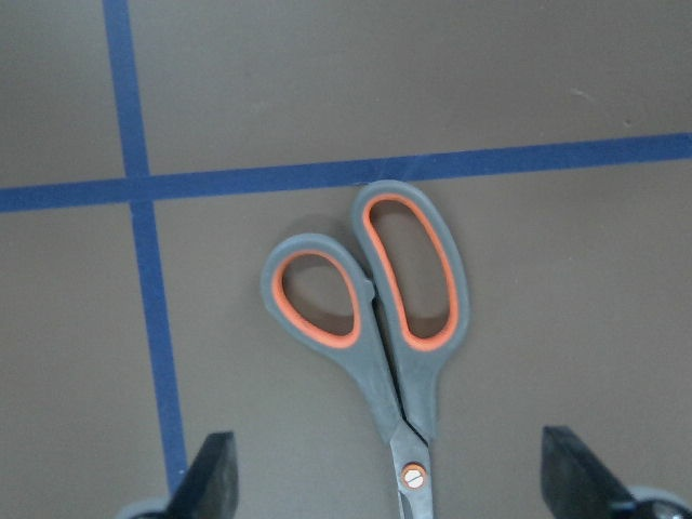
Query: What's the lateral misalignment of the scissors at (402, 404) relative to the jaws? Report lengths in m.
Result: 0.01 m right, more or less.
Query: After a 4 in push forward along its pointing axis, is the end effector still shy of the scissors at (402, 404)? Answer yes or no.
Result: no
